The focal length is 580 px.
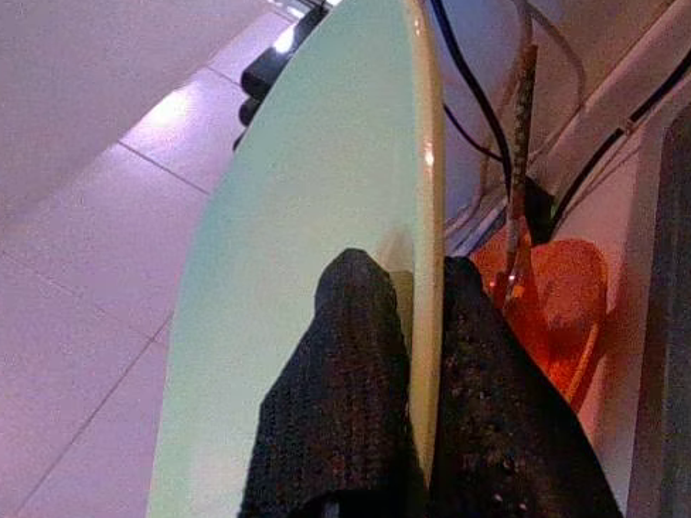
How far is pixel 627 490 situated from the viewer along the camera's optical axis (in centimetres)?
23.9

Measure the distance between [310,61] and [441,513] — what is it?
150mm

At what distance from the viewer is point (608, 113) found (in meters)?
0.446

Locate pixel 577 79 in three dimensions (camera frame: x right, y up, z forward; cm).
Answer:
(18.3, 14.2, 43.8)

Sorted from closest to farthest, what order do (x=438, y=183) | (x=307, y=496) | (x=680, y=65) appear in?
(x=307, y=496) < (x=438, y=183) < (x=680, y=65)

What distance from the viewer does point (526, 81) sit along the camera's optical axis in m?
0.297

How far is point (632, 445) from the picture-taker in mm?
251

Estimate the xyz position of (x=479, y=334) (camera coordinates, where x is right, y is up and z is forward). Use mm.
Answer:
(16, -9, 71)

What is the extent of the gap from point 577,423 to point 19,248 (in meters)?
1.034

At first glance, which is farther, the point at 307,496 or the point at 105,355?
the point at 105,355

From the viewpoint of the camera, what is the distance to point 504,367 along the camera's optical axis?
0.218 feet

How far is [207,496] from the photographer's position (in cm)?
21.5

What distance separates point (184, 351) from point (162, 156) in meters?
0.879

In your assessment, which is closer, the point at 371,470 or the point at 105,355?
the point at 371,470

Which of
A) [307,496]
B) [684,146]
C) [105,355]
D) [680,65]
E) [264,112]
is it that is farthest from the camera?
[105,355]

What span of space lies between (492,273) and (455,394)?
367 mm

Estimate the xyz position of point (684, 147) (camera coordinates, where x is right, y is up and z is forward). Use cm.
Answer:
(20.9, 6.9, 34.1)

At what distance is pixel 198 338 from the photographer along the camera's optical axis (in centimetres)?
25.9

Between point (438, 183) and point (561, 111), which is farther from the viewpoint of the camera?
point (561, 111)

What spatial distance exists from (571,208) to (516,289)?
0.179m

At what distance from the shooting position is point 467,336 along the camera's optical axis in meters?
0.071

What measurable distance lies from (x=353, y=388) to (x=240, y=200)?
0.192m

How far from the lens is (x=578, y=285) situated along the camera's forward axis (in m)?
0.345
